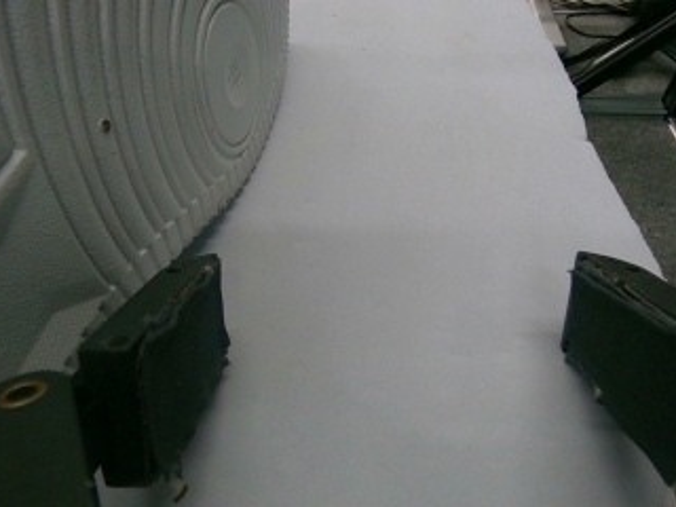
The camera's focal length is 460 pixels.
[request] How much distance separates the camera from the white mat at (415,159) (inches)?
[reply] 5.7in
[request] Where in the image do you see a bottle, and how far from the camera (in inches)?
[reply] I'd need a view that shows the bottle, and this one doesn't.
